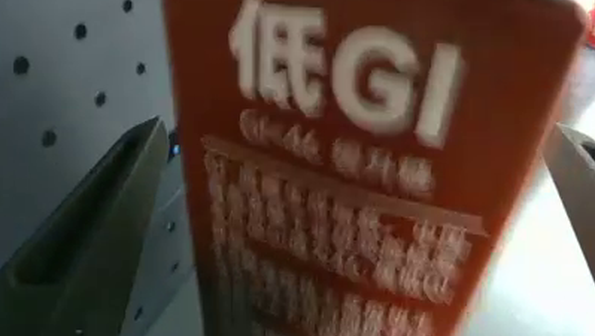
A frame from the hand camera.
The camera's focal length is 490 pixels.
Compute the depth of point (93,315) in camera coordinates. Measure in centimeters. Answer: About 8.7 centimetres.
Depth of point (131,6) from the viewer? Measure in centimeters. Answer: About 17.3 centimetres.
Could you work out the distance between point (495,332) and point (131,6)? Measure in centimeters. Answer: About 19.1 centimetres.
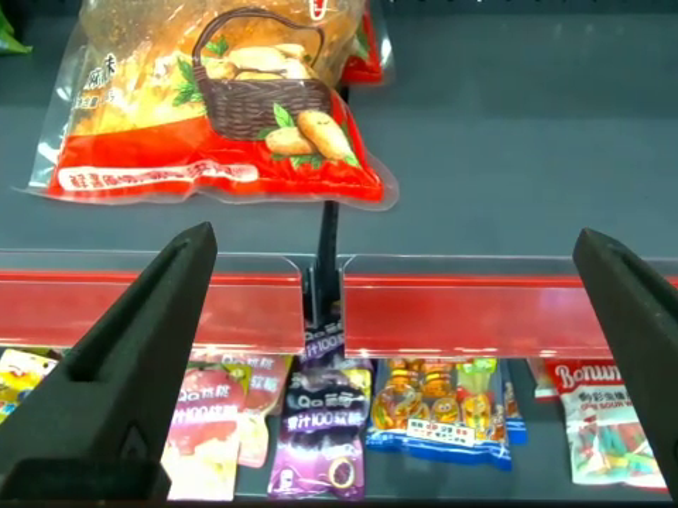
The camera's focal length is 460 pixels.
Compute the depth of the red price rail near (479,305) in camera coordinates. Measure in centimeters. Answer: About 21.2 centimetres.
Depth of the potato-slice bag near (218,98) from the viewer? Measure in centimeters. Answer: About 23.2 centimetres.
Could you work out the distance between the red price rail near (479,305) and the potato-slice bag near (218,98)? Measure in centimeters. Answer: About 16.2 centimetres.
